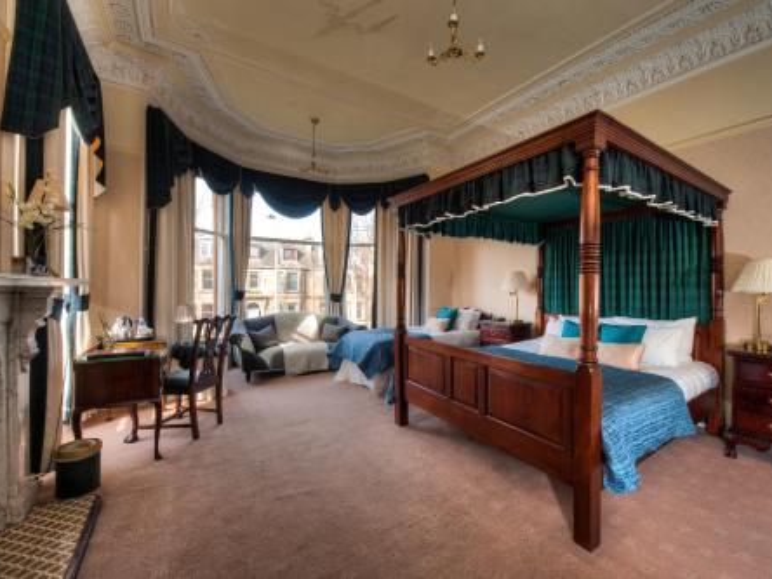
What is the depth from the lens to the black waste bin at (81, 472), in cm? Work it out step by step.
Edge pixels: (77, 439), (77, 497)
True size across the line of sight ≈ 34.9 cm
Size in pixels = 497 − 439 = 58 px
Focal length ≈ 370 px
Distance from the camera = focal length × true size / size in pixels = 370 × 34.9 / 58 = 222.6 cm
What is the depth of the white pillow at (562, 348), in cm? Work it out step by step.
Edge pixels: (539, 344), (580, 349)
True size across the line of sight ≈ 37.2 cm
Size in pixels = √((580 − 539)² + (349 − 344)²) = 41 px
Distance from the camera = focal length × true size / size in pixels = 370 × 37.2 / 41 = 335.7 cm
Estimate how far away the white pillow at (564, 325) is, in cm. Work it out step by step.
Edge pixels: (545, 324), (580, 328)
True size across the line of sight ≈ 37.1 cm
Size in pixels = √((580 − 545)² + (328 − 324)²) = 35 px
Distance from the camera = focal length × true size / size in pixels = 370 × 37.1 / 35 = 392.2 cm
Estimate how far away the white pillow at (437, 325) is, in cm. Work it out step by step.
Edge pixels: (424, 325), (449, 325)
True size across the line of sight ≈ 37.2 cm
Size in pixels = 449 − 424 = 25 px
Distance from the camera = focal length × true size / size in pixels = 370 × 37.2 / 25 = 550.6 cm
